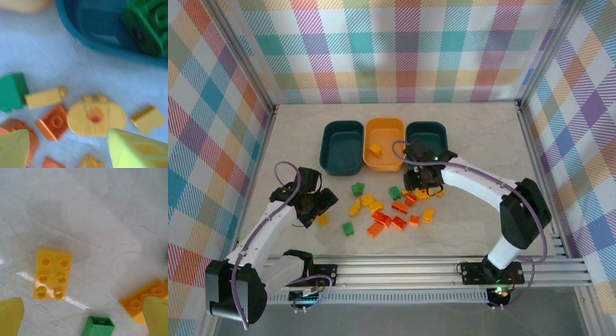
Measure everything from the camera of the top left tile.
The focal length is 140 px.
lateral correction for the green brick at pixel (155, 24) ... 3.1 inches to the right
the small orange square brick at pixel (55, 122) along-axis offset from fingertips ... 2.3 inches
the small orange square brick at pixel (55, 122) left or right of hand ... left
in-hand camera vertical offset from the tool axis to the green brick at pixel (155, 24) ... 2.6 inches up
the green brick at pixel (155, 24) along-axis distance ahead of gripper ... 2.6 inches
